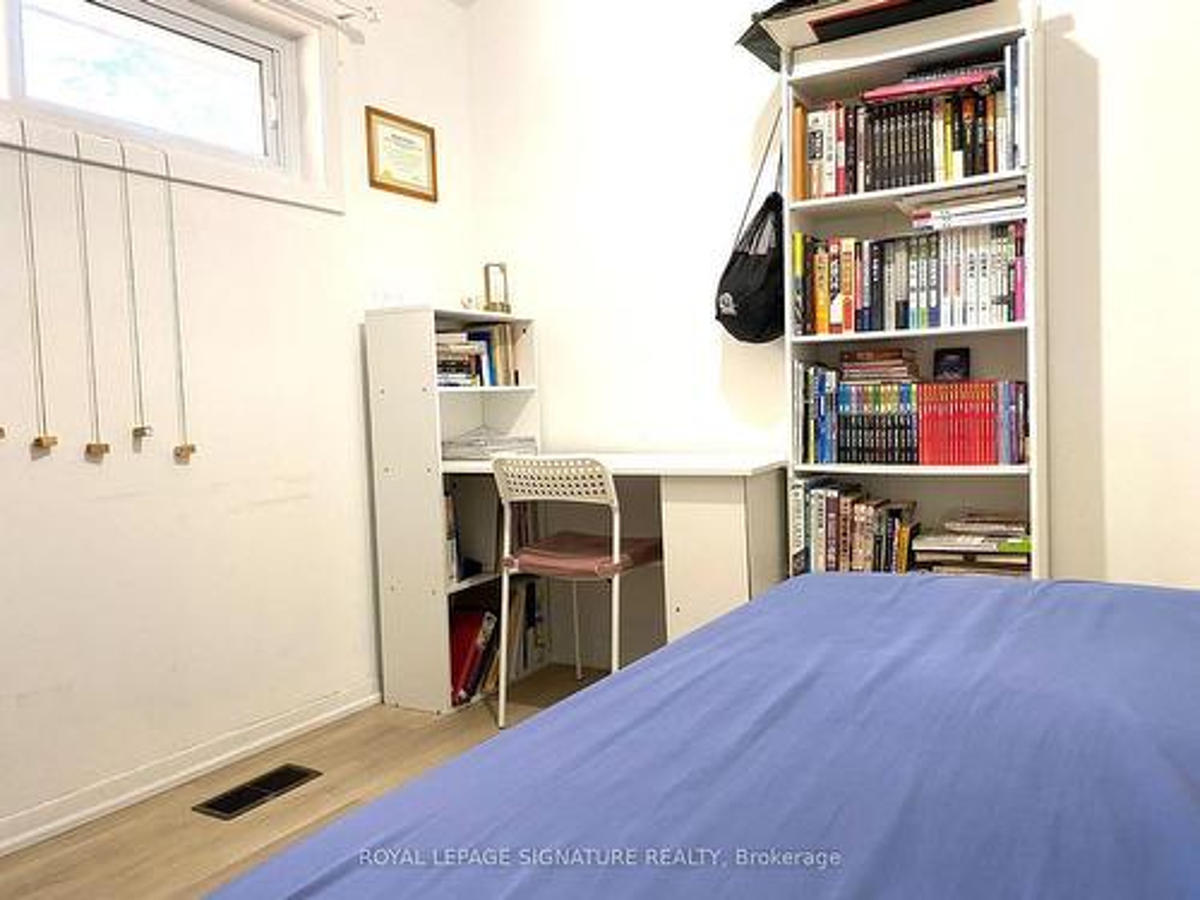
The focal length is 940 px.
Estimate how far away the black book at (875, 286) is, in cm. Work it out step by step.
Edges: (876, 242), (874, 331)
Actual size ~ 25.2 cm
Size in pixels = sqrt((876 - 874)**2 + (331 - 242)**2) = 89 px
Distance from the camera = focal length * actual size / size in pixels = 940 * 25.2 / 89 = 266.2 cm
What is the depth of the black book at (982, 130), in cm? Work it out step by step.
Edges: (984, 96), (982, 174)
Actual size ~ 20.6 cm
Size in pixels = sqrt((984 - 982)**2 + (174 - 96)**2) = 78 px
Distance from the camera = focal length * actual size / size in pixels = 940 * 20.6 / 78 = 248.3 cm
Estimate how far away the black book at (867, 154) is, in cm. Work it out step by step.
Edges: (867, 107), (866, 192)
Actual size ~ 24.0 cm
Size in pixels = sqrt((867 - 866)**2 + (192 - 107)**2) = 85 px
Distance from the camera = focal length * actual size / size in pixels = 940 * 24.0 / 85 = 265.4 cm
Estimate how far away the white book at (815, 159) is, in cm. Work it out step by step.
Edges: (816, 110), (813, 198)
Actual size ~ 25.8 cm
Size in pixels = sqrt((816 - 813)**2 + (198 - 110)**2) = 88 px
Distance from the camera = focal length * actual size / size in pixels = 940 * 25.8 / 88 = 275.6 cm
